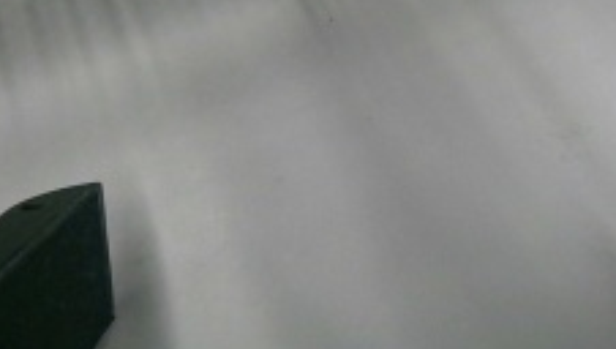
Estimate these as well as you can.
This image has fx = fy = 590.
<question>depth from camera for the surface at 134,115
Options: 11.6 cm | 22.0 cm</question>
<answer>11.6 cm</answer>
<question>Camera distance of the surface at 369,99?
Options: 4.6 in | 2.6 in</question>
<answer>4.6 in</answer>
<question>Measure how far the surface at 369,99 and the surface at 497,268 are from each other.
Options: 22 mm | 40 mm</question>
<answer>40 mm</answer>
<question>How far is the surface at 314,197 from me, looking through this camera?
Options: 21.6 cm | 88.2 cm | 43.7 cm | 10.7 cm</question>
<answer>10.7 cm</answer>
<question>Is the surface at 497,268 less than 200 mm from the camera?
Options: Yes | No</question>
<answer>Yes</answer>
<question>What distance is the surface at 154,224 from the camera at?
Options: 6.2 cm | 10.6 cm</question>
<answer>10.6 cm</answer>
